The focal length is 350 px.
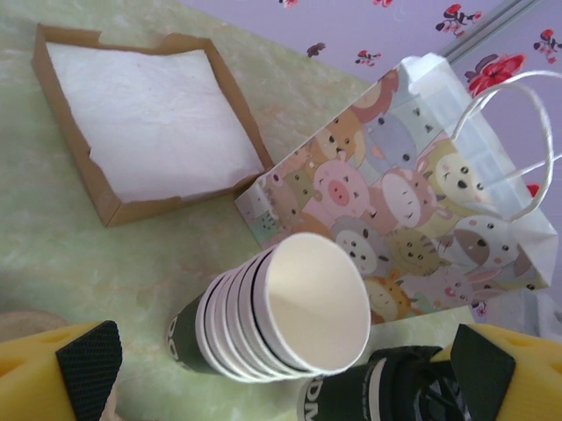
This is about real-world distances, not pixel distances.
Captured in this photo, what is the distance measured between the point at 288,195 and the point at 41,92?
0.28m

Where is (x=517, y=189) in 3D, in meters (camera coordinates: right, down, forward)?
(0.229, -0.020, 0.330)

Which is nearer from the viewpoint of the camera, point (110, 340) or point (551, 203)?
point (110, 340)

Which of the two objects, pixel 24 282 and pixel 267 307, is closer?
pixel 267 307

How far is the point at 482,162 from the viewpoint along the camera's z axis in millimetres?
329

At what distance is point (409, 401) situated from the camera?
0.25m

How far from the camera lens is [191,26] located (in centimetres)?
54.4

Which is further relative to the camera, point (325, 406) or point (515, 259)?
point (325, 406)

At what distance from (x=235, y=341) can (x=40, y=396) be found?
0.16 m

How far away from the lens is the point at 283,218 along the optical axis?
40.4 cm

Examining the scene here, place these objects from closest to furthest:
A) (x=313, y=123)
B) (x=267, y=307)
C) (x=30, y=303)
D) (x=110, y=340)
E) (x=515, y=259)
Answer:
(x=110, y=340) → (x=267, y=307) → (x=515, y=259) → (x=30, y=303) → (x=313, y=123)

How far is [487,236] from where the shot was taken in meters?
0.26

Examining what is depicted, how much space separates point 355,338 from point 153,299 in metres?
0.21

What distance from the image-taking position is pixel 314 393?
316 mm

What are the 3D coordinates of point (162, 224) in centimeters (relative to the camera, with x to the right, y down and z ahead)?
(-13.1, 1.5, 38.3)

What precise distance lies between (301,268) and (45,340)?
189mm

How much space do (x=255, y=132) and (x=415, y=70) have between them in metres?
0.24

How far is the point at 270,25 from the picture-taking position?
0.63 m

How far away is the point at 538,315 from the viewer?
0.19 metres

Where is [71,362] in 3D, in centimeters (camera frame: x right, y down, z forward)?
(-4.5, 3.3, 7.4)

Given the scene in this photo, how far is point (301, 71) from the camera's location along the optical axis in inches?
27.17

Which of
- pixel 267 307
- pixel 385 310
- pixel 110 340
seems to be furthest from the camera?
pixel 385 310

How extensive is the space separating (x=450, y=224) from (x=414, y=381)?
0.12 metres
